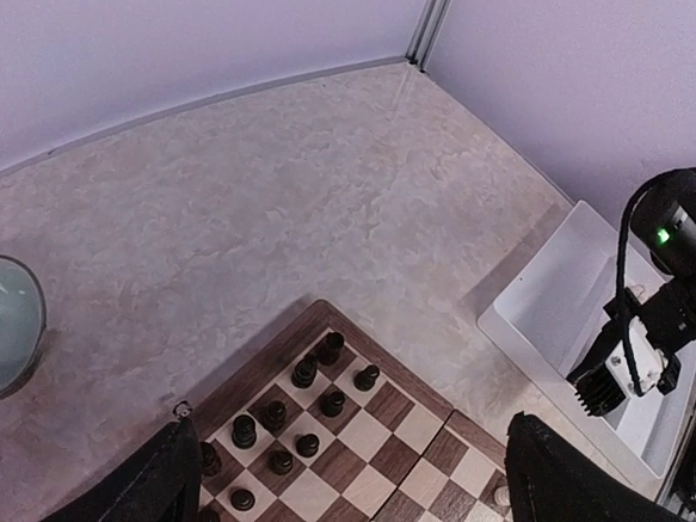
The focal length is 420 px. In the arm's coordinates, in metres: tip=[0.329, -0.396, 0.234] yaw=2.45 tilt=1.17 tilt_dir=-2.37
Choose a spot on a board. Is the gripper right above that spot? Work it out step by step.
Board: at (401, 456)
Spot straight below the gripper: (281, 499)
Error right in the picture: about 0.086 m
Error up in the picture: about 0.032 m
Picture right, in the arm's axes = (cos(yaw), sin(yaw)) = (cos(2.45), sin(2.45)) = (-0.770, 0.638)
Picture up, in the arm's axes = (-sin(yaw), cos(yaw)) = (-0.638, -0.770)
Move = error right * picture right + error up * picture up = 0.086 * (-0.770, 0.638) + 0.032 * (-0.638, -0.770) = (-0.087, 0.030) m
Goal = tip + move = (0.329, -0.396) + (-0.087, 0.030) = (0.242, -0.366) m
Length of the move = sqrt((-0.087)^2 + 0.030^2) = 0.092 m
Lined up (within 0.02 m)? 0.092 >= 0.02, so no
